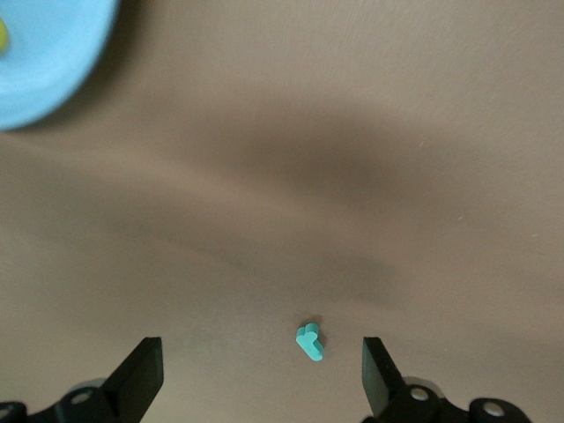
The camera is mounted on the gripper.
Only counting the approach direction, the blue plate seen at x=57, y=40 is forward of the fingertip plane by 1.4 centimetres.
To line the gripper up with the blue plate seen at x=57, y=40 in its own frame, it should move 10.1 centimetres to the left and 14.7 centimetres up.
